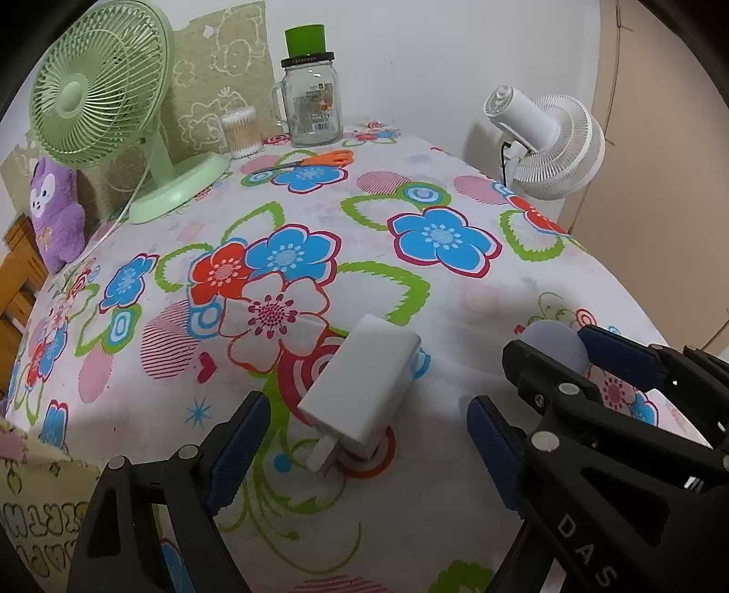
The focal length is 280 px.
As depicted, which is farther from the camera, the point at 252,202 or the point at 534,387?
the point at 252,202

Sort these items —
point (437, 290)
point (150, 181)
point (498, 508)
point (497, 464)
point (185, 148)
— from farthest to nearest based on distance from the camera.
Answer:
point (185, 148) > point (150, 181) > point (437, 290) > point (498, 508) > point (497, 464)

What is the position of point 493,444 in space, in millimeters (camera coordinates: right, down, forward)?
(41, 40, 77)

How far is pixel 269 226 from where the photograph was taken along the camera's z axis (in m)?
0.22

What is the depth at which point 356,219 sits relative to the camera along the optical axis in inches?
8.34

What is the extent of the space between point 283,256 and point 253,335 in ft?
0.22

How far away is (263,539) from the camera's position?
0.286 feet

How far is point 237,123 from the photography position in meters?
0.31

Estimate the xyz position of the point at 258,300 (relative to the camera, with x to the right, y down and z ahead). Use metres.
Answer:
(-0.069, -0.011, 0.167)

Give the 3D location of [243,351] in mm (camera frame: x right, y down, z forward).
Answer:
(-69, 18, 145)

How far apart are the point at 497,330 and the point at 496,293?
0.03 metres

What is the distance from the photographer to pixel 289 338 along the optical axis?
5.87 inches

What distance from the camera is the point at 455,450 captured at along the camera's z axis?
109mm

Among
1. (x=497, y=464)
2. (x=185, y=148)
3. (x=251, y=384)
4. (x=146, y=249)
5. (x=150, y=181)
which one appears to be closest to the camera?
(x=497, y=464)

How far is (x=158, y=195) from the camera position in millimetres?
265

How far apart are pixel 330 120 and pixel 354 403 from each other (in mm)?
377

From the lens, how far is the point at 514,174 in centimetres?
51.4

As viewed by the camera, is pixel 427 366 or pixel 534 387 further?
pixel 427 366

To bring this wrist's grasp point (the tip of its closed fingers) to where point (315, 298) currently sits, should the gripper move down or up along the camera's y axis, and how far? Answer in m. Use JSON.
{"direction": "up", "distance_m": 0.047}

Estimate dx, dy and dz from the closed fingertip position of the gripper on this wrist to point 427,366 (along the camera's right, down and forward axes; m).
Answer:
(0.030, -0.011, 0.004)

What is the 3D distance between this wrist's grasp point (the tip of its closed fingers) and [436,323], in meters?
0.05

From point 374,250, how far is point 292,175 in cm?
17.1

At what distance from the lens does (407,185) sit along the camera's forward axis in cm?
24.6

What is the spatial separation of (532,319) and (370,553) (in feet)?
0.49

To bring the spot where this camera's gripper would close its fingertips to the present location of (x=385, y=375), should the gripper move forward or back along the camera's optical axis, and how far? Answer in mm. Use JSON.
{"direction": "back", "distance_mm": 37}

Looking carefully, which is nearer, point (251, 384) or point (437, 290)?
point (251, 384)
